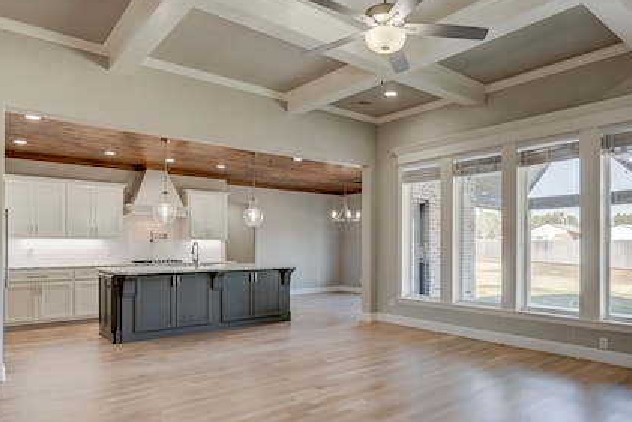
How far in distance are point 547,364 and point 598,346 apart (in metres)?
0.63

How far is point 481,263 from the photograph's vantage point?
5854 millimetres

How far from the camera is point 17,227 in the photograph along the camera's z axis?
25.7 ft

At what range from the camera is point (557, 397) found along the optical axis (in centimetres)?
335

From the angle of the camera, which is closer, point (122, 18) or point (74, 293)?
point (122, 18)

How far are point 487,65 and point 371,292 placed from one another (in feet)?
12.9

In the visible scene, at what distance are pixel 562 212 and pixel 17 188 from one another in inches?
322

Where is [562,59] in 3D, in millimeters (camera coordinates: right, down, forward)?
(2740, -1682, 4747)

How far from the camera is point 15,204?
25.9 feet

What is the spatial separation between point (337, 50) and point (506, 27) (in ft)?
5.01

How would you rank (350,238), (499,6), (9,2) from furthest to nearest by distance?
(350,238), (9,2), (499,6)

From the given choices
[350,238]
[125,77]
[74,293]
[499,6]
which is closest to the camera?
[499,6]

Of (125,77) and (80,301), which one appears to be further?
(80,301)

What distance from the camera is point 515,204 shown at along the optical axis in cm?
533

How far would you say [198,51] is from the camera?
5035 mm

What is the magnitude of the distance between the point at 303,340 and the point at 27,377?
2.90m

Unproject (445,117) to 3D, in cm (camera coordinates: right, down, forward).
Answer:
(186, -132, 627)

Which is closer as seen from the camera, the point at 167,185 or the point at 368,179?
the point at 368,179

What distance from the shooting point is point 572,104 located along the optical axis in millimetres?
4762

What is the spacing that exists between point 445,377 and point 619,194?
2.71 metres

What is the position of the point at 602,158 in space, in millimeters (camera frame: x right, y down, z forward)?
(3123, -576, 4531)

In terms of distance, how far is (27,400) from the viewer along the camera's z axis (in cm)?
385

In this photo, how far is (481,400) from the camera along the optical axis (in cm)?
336
